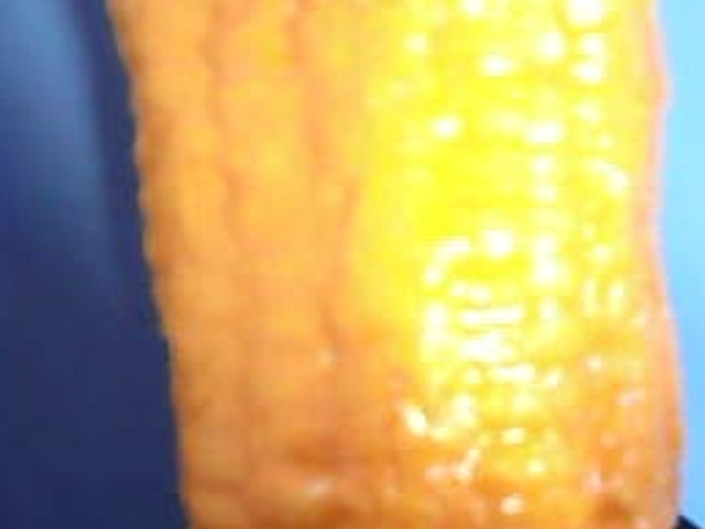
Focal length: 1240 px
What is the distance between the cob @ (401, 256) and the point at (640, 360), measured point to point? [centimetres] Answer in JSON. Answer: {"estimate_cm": 2.3}
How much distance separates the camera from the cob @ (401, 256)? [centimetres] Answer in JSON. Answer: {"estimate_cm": 9.3}
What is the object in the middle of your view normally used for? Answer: It looks like a corn cob, which is normally eaten as food.
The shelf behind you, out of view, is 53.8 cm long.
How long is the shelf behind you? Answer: 53.8 cm
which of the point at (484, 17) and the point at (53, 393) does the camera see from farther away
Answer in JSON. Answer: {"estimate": "point at (53, 393)"}
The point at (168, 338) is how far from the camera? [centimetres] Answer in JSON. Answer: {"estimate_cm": 10.4}
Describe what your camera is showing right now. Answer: A blurry close-up of a yellow-orange corn cob with bright glare on its kernels, set against a blue background.
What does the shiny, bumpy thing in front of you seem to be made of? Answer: It seems to be made of rows of corn kernels, though it could be a glossy plastic imitation.
